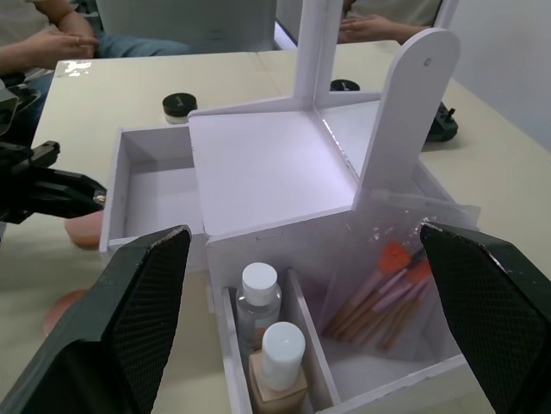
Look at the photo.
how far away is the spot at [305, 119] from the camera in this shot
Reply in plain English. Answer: Approximately 33.9 cm.
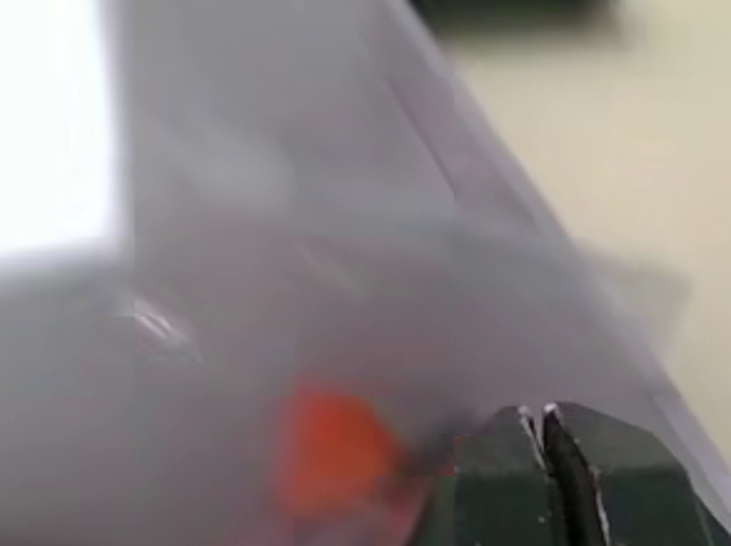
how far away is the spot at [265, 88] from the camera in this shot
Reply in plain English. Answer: Approximately 14.7 cm.
